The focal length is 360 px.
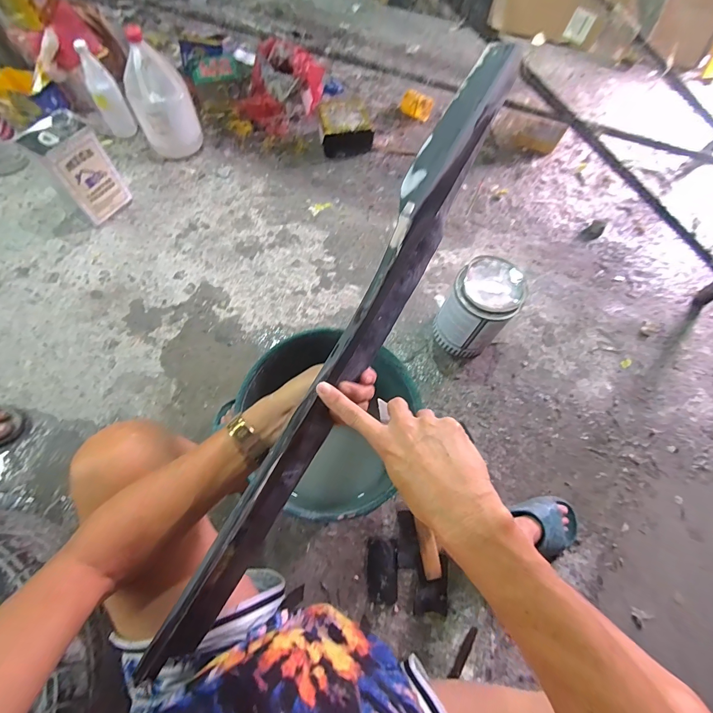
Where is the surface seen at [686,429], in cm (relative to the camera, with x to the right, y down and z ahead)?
(87.8, 19.4, 96.1)

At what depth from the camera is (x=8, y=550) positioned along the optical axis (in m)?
0.565

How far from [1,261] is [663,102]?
7.381 ft

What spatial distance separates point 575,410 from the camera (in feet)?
3.146

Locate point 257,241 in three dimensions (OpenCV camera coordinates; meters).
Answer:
(-0.302, -0.352, 1.104)

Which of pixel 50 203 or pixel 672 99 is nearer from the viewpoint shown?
pixel 50 203

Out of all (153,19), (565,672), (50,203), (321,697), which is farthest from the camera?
(153,19)

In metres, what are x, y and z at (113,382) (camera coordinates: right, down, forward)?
(-0.610, 0.065, 0.909)

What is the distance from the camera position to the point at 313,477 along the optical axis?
0.761 meters

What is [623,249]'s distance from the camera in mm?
1180

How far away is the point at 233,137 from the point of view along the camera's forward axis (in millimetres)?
1269

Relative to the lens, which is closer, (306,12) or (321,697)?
(321,697)

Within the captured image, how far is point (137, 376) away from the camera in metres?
0.916

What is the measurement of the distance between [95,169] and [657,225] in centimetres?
175.4

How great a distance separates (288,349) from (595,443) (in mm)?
828

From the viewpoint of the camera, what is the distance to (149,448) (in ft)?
1.366

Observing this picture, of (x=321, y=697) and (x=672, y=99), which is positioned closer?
(x=321, y=697)

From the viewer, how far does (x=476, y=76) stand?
438mm

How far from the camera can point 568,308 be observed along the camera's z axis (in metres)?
1.072

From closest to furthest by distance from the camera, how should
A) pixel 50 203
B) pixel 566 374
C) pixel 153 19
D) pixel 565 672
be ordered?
pixel 565 672, pixel 566 374, pixel 50 203, pixel 153 19

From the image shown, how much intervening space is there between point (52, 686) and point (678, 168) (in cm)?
218.1

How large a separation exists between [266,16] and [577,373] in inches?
75.18

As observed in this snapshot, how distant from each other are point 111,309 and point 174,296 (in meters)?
0.164
